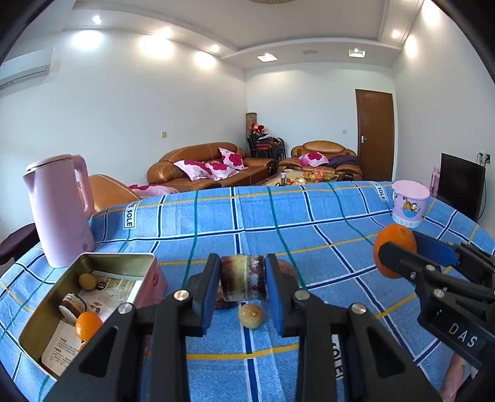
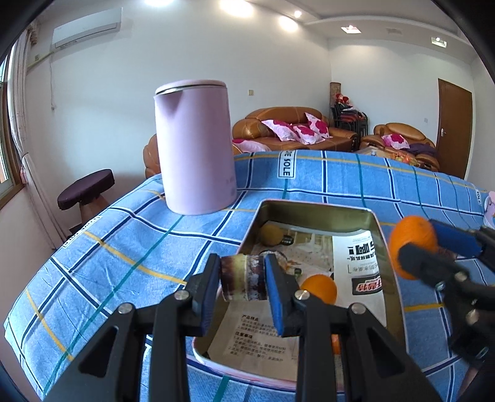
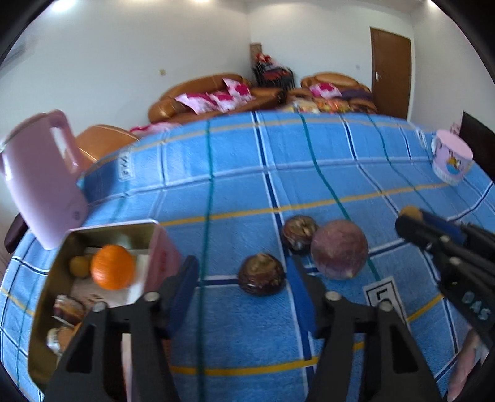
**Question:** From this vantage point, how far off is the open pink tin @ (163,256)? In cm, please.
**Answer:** It's roughly 14 centimetres from the lens.

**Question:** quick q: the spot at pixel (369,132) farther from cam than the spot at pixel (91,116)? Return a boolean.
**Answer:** False

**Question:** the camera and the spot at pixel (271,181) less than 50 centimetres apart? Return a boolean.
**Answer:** True

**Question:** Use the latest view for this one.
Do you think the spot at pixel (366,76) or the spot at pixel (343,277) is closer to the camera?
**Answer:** The spot at pixel (343,277).

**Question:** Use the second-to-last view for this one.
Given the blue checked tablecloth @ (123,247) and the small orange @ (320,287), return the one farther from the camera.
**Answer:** The blue checked tablecloth.

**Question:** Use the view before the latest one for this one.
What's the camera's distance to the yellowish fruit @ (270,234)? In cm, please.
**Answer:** Somewhere near 22 centimetres.

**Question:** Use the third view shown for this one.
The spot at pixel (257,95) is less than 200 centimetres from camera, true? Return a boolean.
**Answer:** False

